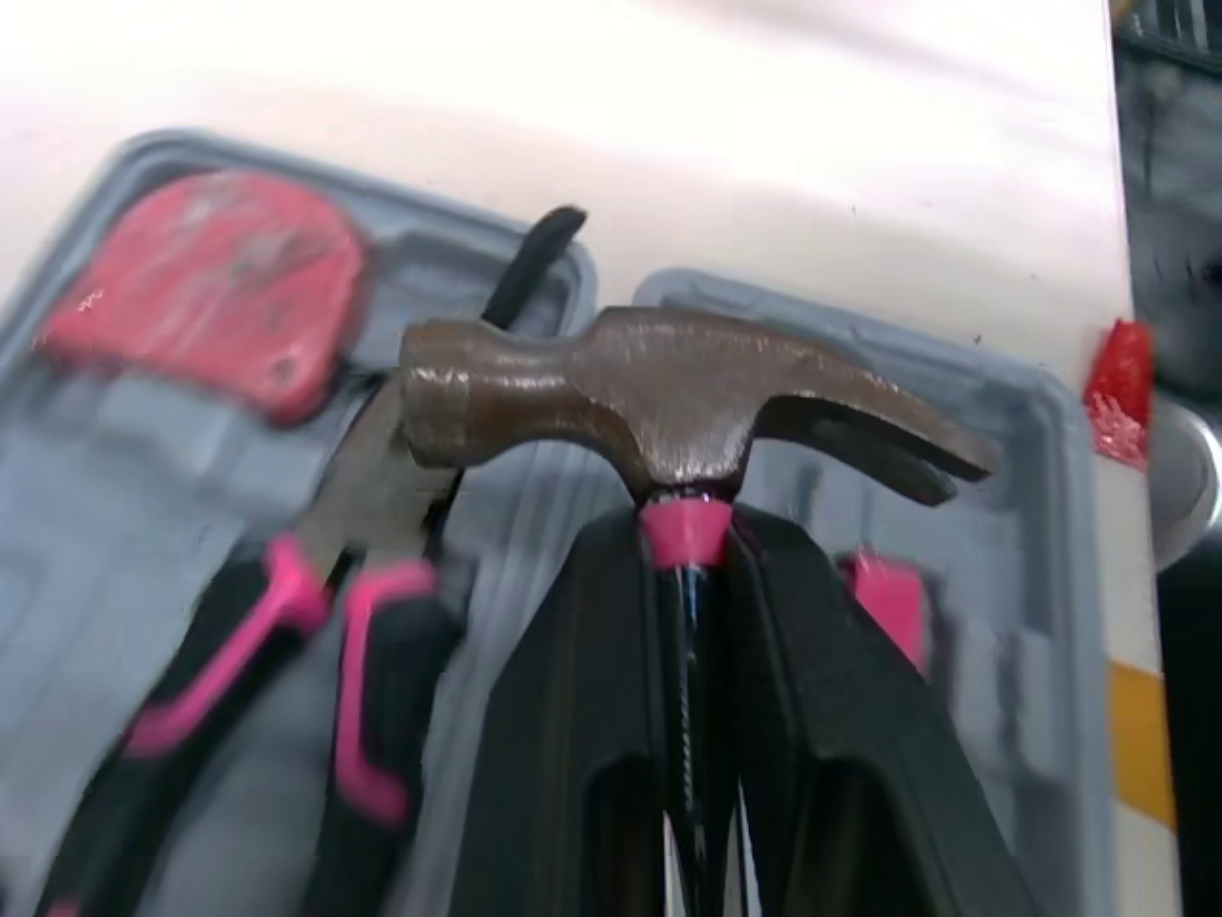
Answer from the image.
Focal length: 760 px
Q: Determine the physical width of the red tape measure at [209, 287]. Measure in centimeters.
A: 6.1 cm or so.
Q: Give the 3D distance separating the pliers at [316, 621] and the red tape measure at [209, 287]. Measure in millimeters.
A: Close to 82 mm.
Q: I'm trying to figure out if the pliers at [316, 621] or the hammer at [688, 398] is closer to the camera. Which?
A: It looks like the hammer is nearer.
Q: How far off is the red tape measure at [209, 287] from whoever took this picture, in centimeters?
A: Estimated at 17.2 cm.
